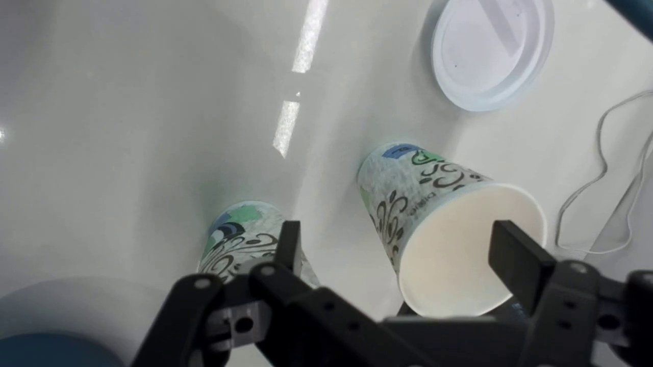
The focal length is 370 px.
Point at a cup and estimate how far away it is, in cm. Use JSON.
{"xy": [436, 204], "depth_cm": 18.7}
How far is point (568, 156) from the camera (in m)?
0.339
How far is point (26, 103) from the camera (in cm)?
22.1
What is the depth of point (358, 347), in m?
0.077
